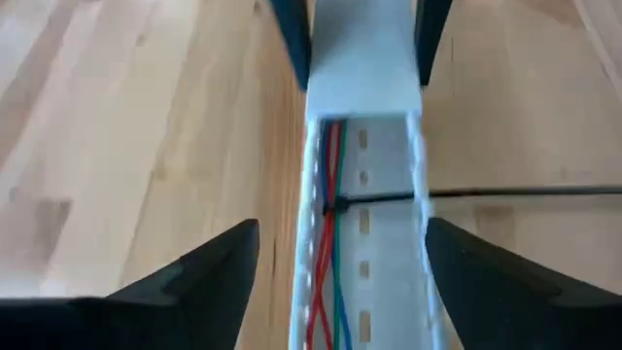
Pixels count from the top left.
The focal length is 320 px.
Q: What's the forward offset of the white slotted channel @ (365, 185) from the fingertips along the tool axis, in inches? Answer in a sentence.
A: Along where the gripper points, the separation between its tips and the white slotted channel @ (365, 185) is 3 inches.
Q: Should the TCP slide left or right to align with the white slotted channel @ (365, 185)? Answer in a sentence.
A: Relative to my fingers, the white slotted channel @ (365, 185) is on my right.
